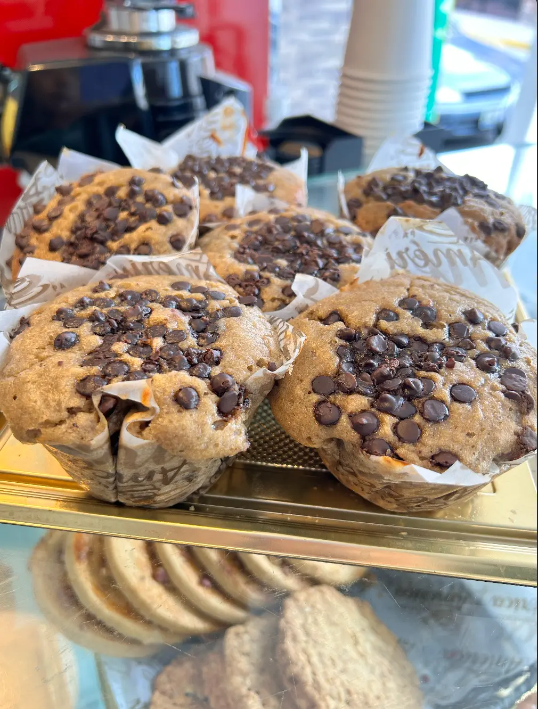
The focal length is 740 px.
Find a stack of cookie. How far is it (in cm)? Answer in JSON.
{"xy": [158, 591], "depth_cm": 28.5}
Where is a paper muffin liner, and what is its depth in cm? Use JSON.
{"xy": [209, 145], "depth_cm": 45.7}
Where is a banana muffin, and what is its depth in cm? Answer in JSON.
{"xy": [108, 219], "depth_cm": 35.4}
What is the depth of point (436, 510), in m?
0.30
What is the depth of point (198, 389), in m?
0.27
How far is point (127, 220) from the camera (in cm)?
35.4
